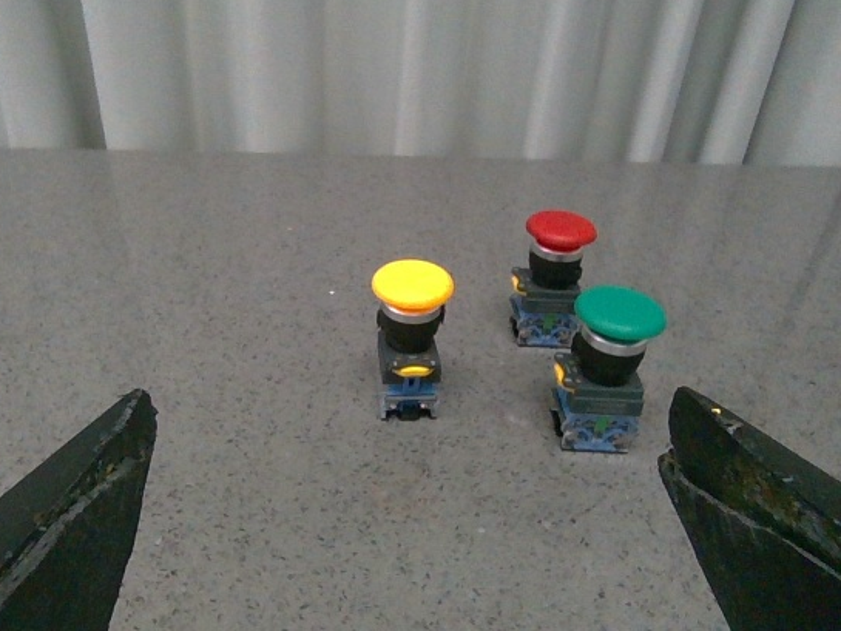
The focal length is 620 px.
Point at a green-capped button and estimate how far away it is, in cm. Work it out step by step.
Position in the image: (619, 313)
Edge pixels: (578, 299), (664, 328)
Size in pixels = sqrt((664 - 578)^2 + (328 - 299)^2) = 91 px
Actual size: about 3.7 cm
Distance from the camera = focal length * actual size / size in pixels = 620 * 3.7 / 91 = 25.2 cm
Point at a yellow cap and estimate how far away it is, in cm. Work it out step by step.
Position in the image: (411, 284)
Edge pixels: (372, 286), (454, 286)
Size in pixels = 454 - 372 = 82 px
Actual size: about 3.9 cm
Distance from the camera = focal length * actual size / size in pixels = 620 * 3.9 / 82 = 29.5 cm
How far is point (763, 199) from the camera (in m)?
0.579
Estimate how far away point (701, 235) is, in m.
0.512
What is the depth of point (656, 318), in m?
0.264
